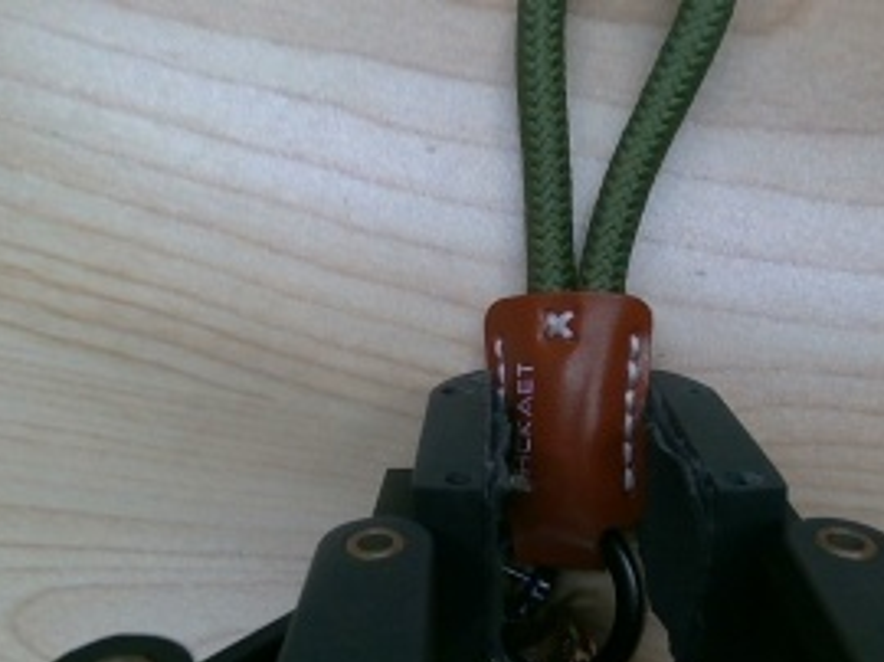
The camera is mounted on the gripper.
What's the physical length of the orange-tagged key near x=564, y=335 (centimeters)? 3.4
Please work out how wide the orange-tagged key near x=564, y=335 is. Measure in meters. 0.016
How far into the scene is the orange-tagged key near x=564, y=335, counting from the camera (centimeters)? 8.6
